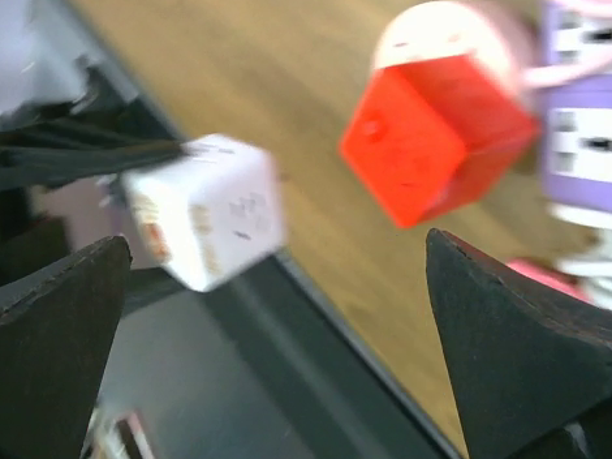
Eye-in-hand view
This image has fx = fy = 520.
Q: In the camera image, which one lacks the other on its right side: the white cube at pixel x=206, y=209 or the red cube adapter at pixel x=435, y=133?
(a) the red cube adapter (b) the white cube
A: (a)
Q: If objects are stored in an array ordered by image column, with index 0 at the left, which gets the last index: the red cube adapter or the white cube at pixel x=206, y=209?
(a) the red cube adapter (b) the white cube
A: (a)
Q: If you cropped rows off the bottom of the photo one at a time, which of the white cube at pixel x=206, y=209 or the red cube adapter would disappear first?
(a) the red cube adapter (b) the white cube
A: (b)
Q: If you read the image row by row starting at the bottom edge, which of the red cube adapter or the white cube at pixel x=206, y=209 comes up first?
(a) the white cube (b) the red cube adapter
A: (a)
